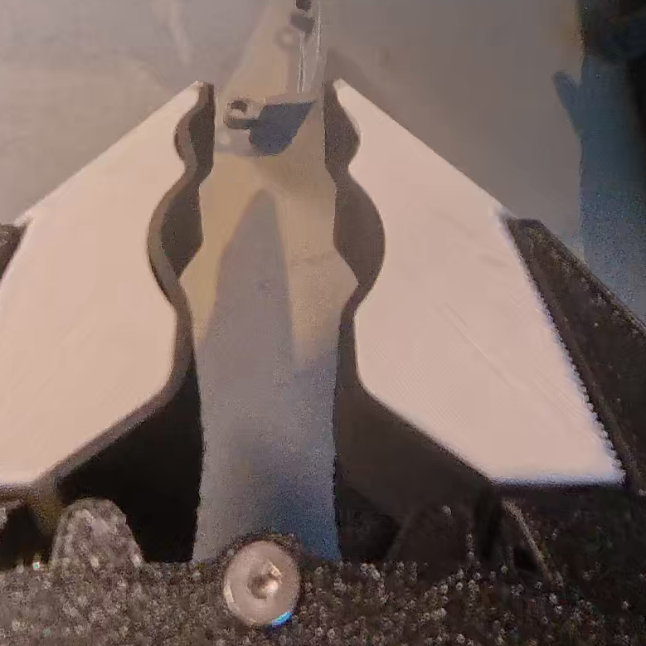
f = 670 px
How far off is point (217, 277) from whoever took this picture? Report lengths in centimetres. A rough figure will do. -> 18 centimetres
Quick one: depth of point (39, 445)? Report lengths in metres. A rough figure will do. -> 0.07 metres
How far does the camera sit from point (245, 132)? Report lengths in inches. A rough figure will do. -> 7 inches
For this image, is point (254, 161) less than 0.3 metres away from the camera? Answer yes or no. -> yes
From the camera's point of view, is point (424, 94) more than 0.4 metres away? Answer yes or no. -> no
